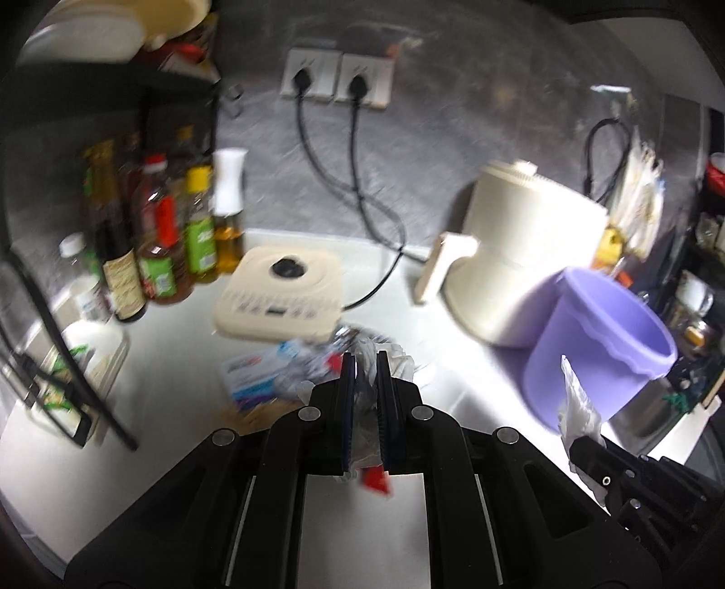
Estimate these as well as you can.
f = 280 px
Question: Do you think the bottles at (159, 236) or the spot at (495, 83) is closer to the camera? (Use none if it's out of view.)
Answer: The bottles at (159, 236)

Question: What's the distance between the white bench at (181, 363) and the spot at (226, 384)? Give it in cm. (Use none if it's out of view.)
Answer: 9.0 centimeters

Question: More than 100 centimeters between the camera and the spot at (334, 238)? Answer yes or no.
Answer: No

